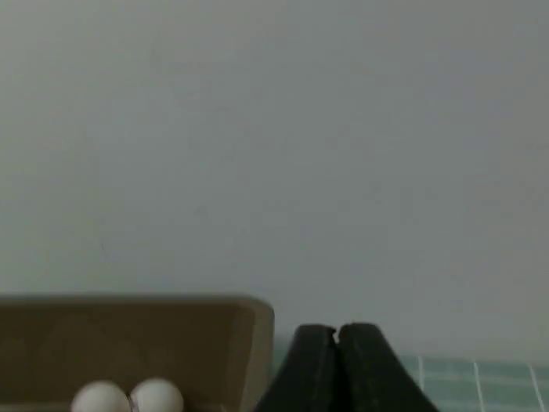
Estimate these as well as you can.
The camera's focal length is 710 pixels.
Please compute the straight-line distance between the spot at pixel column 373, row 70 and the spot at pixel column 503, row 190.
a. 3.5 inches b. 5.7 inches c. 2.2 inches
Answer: b
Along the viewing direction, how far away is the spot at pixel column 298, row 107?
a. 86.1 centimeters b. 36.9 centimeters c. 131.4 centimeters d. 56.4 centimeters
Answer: d
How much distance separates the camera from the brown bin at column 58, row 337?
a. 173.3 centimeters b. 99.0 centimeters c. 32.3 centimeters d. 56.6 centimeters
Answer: d
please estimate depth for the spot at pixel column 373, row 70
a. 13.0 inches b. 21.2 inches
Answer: b
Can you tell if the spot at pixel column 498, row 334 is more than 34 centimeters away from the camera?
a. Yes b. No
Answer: a
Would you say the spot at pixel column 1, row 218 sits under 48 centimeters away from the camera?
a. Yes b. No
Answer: b
